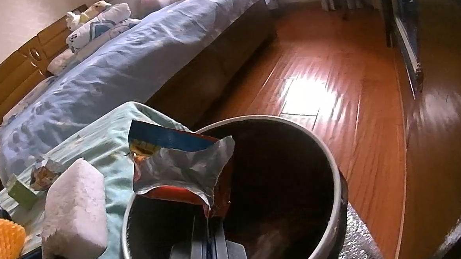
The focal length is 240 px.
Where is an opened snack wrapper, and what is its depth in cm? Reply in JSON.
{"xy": [183, 169], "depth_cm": 11.9}
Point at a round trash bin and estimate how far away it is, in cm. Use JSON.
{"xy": [336, 188], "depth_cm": 15.9}
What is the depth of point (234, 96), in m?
1.261
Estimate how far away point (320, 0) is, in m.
1.783
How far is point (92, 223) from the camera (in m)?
0.141
